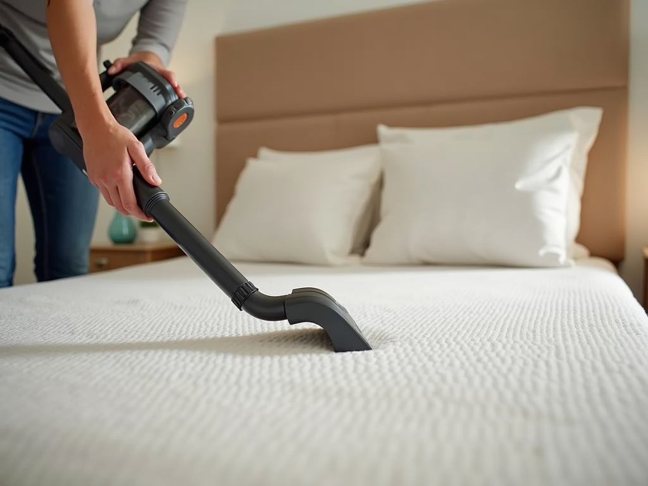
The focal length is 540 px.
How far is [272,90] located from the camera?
7.91ft

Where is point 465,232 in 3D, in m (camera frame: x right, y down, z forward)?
(0.41, -0.03, 1.58)

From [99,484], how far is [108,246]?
223 cm

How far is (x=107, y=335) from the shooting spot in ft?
2.55

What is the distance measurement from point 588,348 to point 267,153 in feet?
5.89

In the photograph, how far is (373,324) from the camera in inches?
32.2

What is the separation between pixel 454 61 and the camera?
6.80ft

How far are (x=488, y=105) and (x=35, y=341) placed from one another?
175 centimetres

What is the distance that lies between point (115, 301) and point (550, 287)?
0.90 meters

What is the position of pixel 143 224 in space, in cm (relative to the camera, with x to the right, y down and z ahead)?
(-87, -9, 263)

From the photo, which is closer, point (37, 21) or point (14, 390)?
point (14, 390)

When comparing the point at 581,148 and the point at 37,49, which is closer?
the point at 37,49

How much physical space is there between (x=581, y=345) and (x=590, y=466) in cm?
31

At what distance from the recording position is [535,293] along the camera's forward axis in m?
1.07

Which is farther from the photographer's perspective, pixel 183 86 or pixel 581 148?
pixel 183 86

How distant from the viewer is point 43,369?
598mm

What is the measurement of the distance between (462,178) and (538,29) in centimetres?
74

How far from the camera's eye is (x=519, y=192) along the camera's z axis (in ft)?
5.14

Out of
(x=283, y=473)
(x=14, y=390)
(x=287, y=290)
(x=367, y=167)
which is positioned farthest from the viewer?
(x=367, y=167)

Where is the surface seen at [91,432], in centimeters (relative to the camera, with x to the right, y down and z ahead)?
(-19, 15, 44)

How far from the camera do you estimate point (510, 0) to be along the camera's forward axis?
1.99 meters

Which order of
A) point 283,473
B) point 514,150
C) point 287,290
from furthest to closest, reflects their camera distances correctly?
1. point 514,150
2. point 287,290
3. point 283,473

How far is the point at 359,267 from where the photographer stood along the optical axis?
1670 mm
